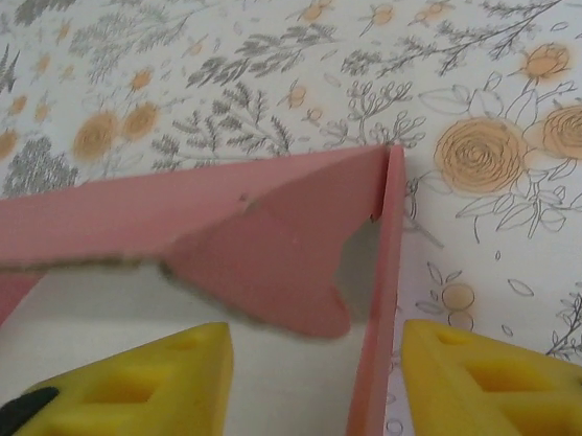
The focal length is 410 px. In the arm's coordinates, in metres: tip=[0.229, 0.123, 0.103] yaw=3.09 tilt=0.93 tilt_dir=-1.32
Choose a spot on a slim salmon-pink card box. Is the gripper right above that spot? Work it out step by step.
Slim salmon-pink card box: at (257, 236)
Going straight down, the gripper lands at: (399, 354)
Gap right in the image ≈ -0.004 m
Gap up in the image ≈ 0.019 m
Image right, in the arm's axes = (cos(yaw), sin(yaw)) = (cos(3.09), sin(3.09)) = (-0.999, 0.052)
Image up, in the arm's axes = (-sin(yaw), cos(yaw)) = (-0.052, -0.999)
Move = gap right × image right + gap up × image up = -0.004 × (-0.999, 0.052) + 0.019 × (-0.052, -0.999) = (0.003, -0.019) m
Target = tip + move = (0.229, 0.123) + (0.003, -0.019) = (0.232, 0.104) m
Length of the move = √(0.003² + (-0.019)²) = 0.019 m
Lined up (within 0.02 m)? 0.019 < 0.02, so yes
